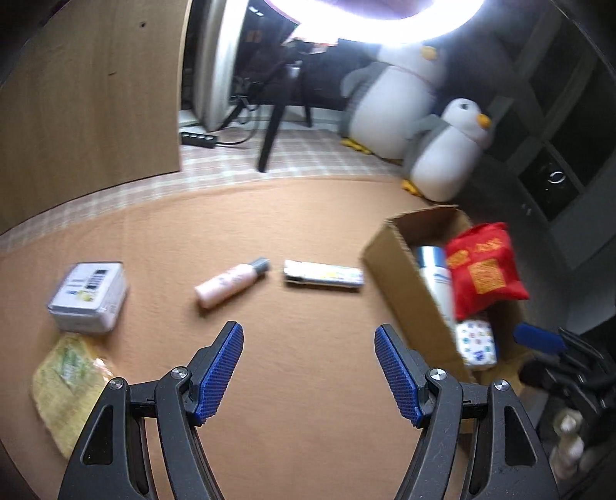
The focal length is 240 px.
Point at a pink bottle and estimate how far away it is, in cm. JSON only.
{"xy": [228, 283], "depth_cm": 19.7}
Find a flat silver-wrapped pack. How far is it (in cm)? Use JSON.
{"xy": [323, 274], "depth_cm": 23.7}
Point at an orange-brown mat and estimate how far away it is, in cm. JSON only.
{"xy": [270, 215], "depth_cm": 27.0}
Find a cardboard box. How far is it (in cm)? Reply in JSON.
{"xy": [400, 292], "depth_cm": 22.7}
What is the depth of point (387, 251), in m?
0.231
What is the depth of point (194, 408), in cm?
6.0
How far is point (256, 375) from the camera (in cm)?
18.0
